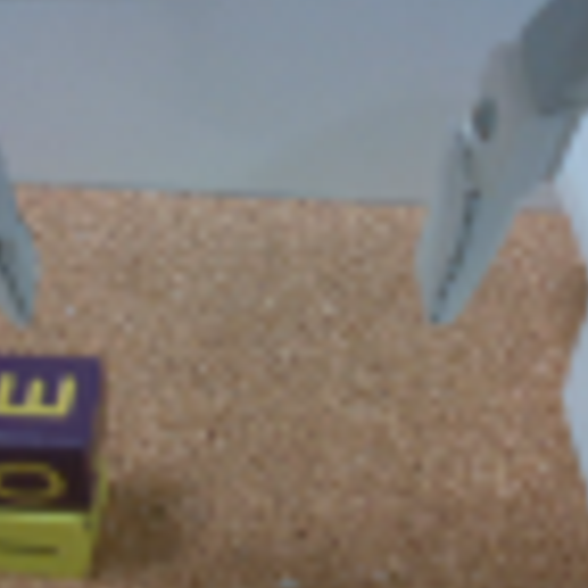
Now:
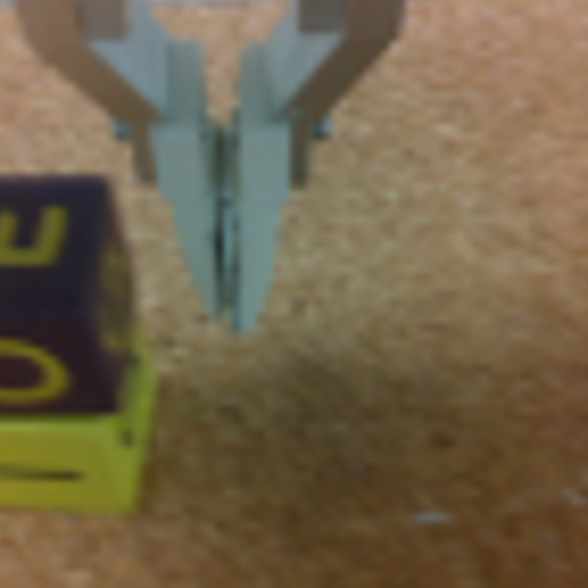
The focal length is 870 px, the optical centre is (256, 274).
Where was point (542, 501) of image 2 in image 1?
[360, 578]
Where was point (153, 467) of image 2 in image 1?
[105, 545]
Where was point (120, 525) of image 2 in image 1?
[81, 584]
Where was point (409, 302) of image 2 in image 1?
[289, 435]
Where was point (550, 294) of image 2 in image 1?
[383, 435]
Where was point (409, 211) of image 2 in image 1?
[295, 367]
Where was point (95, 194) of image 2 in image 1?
[93, 368]
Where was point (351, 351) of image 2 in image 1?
[246, 469]
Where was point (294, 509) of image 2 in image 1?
[199, 577]
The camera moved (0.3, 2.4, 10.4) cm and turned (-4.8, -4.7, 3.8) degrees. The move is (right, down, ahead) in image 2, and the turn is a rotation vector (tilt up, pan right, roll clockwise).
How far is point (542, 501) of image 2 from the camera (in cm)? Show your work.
In image 1: (360, 578)
Lens distortion: small
With the camera's turn undone = (360, 578) rotated by (4.8, 4.7, -3.8) degrees = (447, 492)
Disparity in x = 447 − 542 = -95 px
Pixels from centre = 447 − 256 = 191 px
Depth = (focal length × move right − pixels from centre × move ahead) / disparity = (870 × 0.3 − 191 × 10.4) / (-95) = (261 − 1986.4) / (-95) = -1725.4 / (-95) = 18.2 cm
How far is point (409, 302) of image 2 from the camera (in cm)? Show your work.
In image 1: (289, 435)
Lens distortion: small
With the camera's turn undone = (289, 435) rotated by (4.8, 4.7, -3.8) degrees = (368, 357)
Disparity in y = 357 − 302 = 55 px
Pixels from centre = 357 − 274 = 83 px
Depth = (focal length × move down − pixels from centre × move ahead) / disparity = (870 × 2.4 − 83 × 10.4) / 55 = (2088 − 863.2) / 55 = 1224.8 / 55 = 22.3 cm
